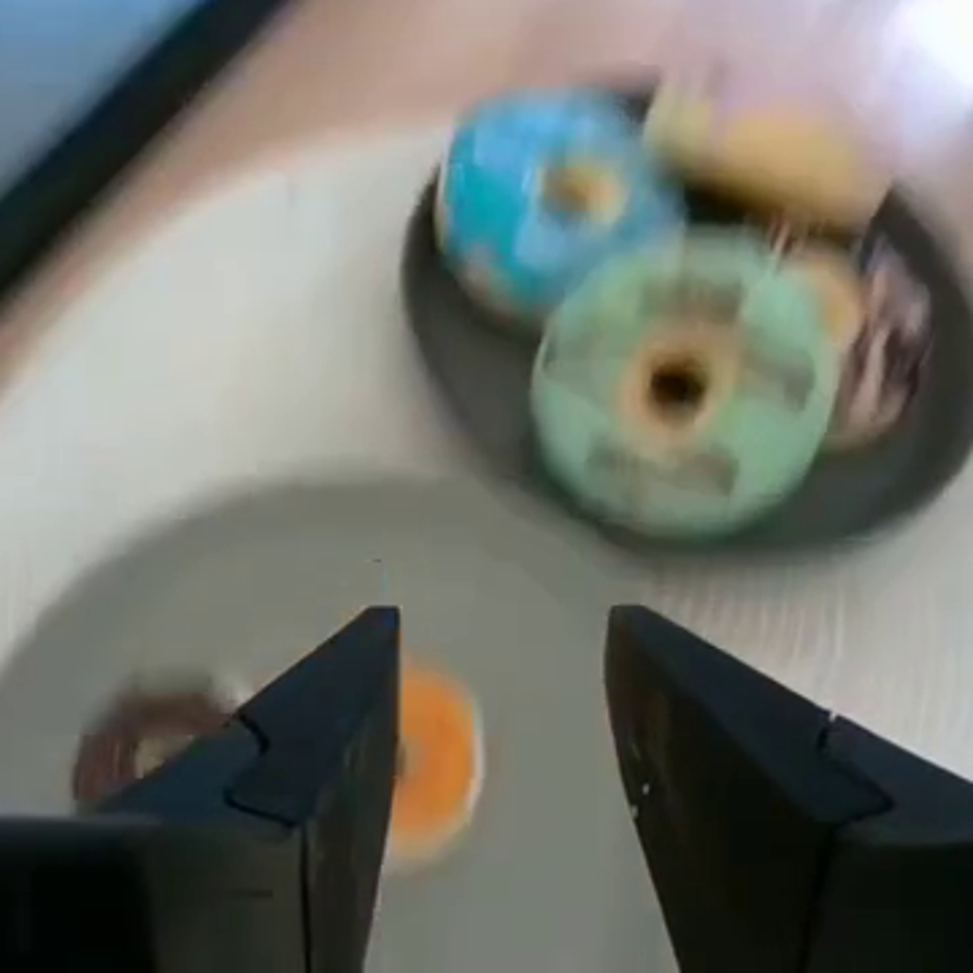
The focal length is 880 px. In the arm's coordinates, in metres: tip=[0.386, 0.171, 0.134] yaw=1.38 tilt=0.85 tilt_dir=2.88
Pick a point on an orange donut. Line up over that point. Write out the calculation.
Orange donut: pixel (431, 758)
Going straight down, the gripper lands at: (439, 810)
Error right in the picture ≈ -0.002 m
Error up in the picture ≈ 0.013 m
Picture right, in the arm's axes = (cos(yaw), sin(yaw)) = (cos(1.38), sin(1.38)) = (0.190, 0.982)
Picture up, in the arm's axes = (-sin(yaw), cos(yaw)) = (-0.982, 0.190)
Move = error right × picture right + error up × picture up = -0.002 × (0.190, 0.982) + 0.013 × (-0.982, 0.190) = (-0.013, 0.001) m
Target = tip + move = (0.386, 0.171) + (-0.013, 0.001) = (0.373, 0.172) m
Length of the move = √((-0.013)² + 0.001²) = 0.013 m
Lined up before the move (within 0.02 m)? 0.013 < 0.02, so yes
